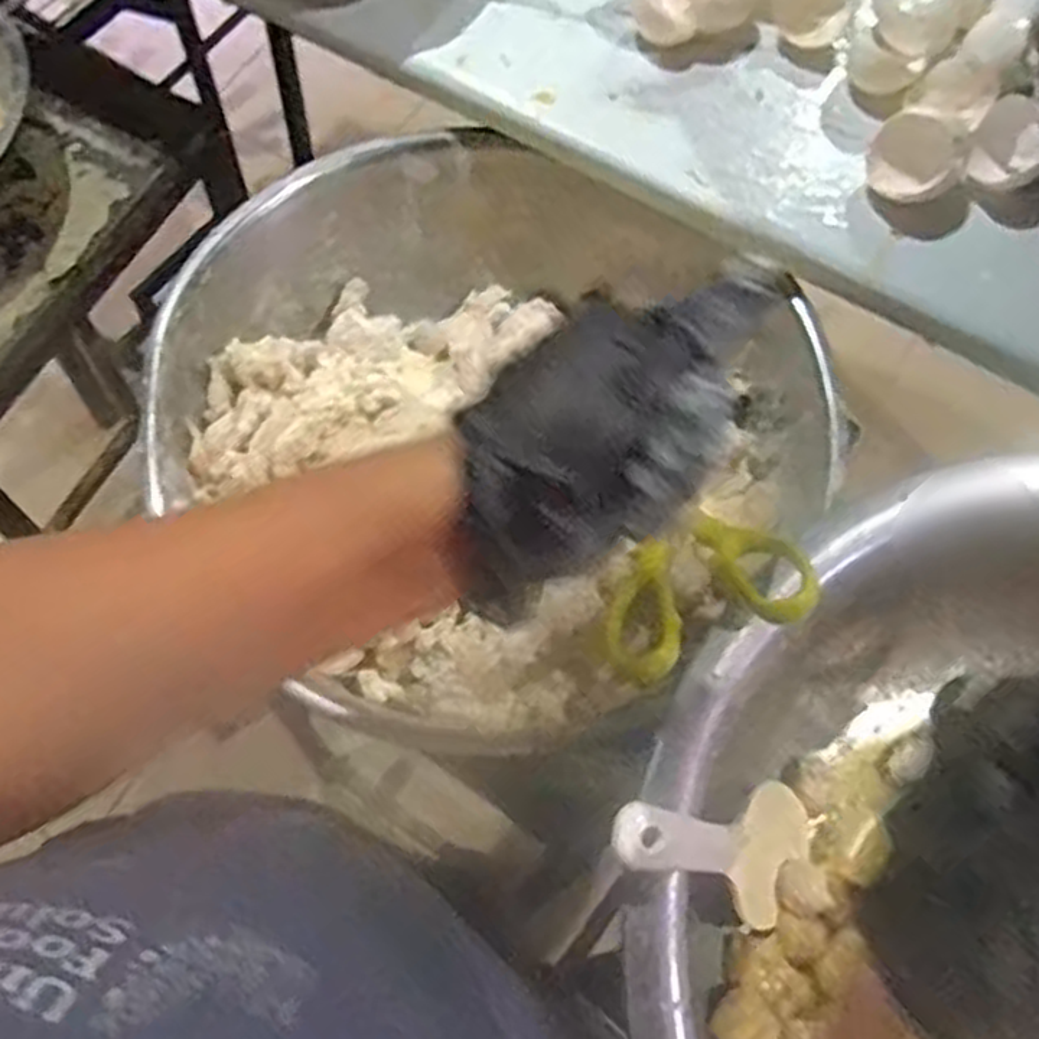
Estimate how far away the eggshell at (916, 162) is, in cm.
45.1
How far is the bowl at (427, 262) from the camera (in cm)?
48.8
